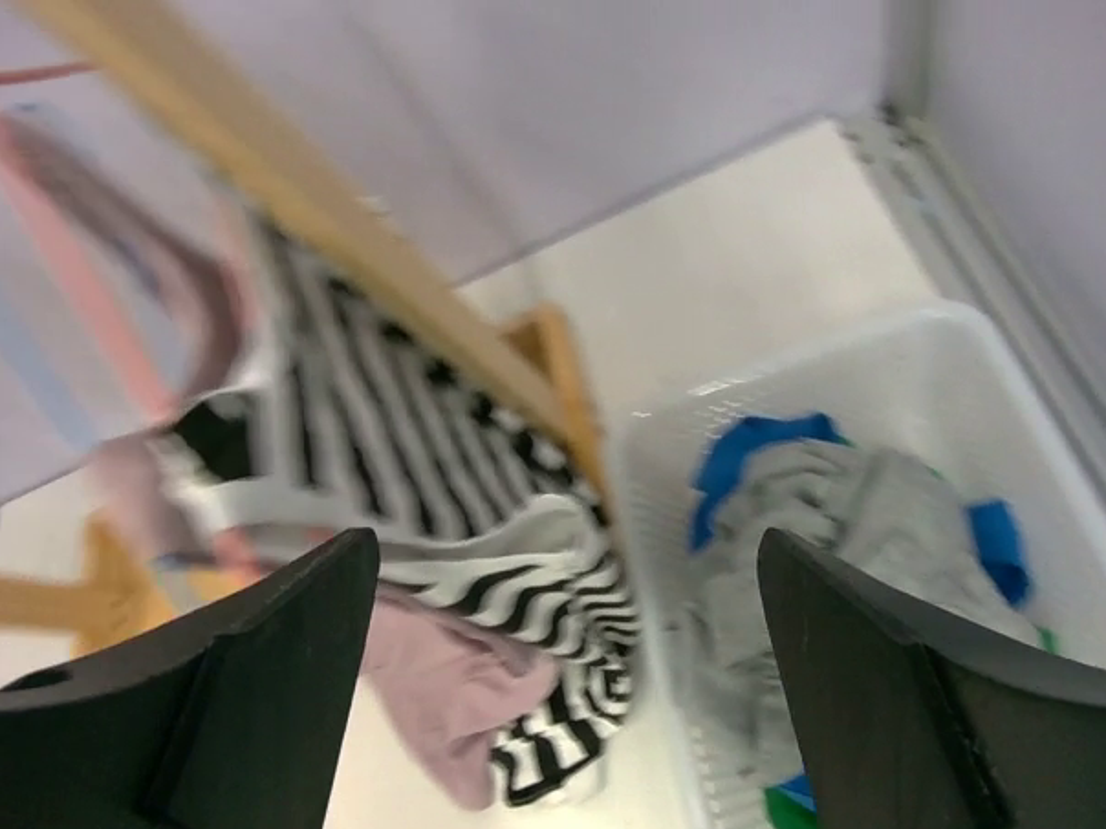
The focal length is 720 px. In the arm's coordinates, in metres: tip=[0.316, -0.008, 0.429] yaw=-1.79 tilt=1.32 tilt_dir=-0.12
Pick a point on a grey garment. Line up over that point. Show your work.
Grey garment: pixel (874, 507)
Spot straight below the gripper: (789, 703)
Gap right in the picture ≈ 0.072 m
Gap up in the picture ≈ 0.086 m
Picture right, in the arm's axes = (cos(yaw), sin(yaw)) = (cos(-1.79), sin(-1.79)) = (-0.217, -0.976)
Picture up, in the arm's axes = (-sin(yaw), cos(yaw)) = (0.976, -0.217)
Move = gap right * picture right + gap up * picture up = 0.072 * (-0.217, -0.976) + 0.086 * (0.976, -0.217) = (0.068, -0.089) m
Goal = tip + move = (0.316, -0.008) + (0.068, -0.089) = (0.384, -0.097) m
Distance to move = sqrt(0.068^2 + (-0.089)^2) = 0.112 m
Lined up before the move (within 0.02 m)? 0.112 >= 0.02, so no
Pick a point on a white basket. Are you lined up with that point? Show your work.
White basket: pixel (927, 383)
Spot straight below the gripper: (789, 703)
Gap right in the picture ≈ 0.127 m
Gap up in the picture ≈ 0.206 m
Picture right, in the arm's axes = (cos(yaw), sin(yaw)) = (cos(-1.79), sin(-1.79)) = (-0.217, -0.976)
Picture up, in the arm's axes = (-sin(yaw), cos(yaw)) = (0.976, -0.217)
Move = gap right * picture right + gap up * picture up = 0.127 * (-0.217, -0.976) + 0.206 * (0.976, -0.217) = (0.173, -0.169) m
Goal = tip + move = (0.316, -0.008) + (0.173, -0.169) = (0.489, -0.177) m
Distance to move = sqrt(0.173^2 + (-0.169)^2) = 0.242 m
Lined up (within 0.02 m)? 0.242 >= 0.02, so no
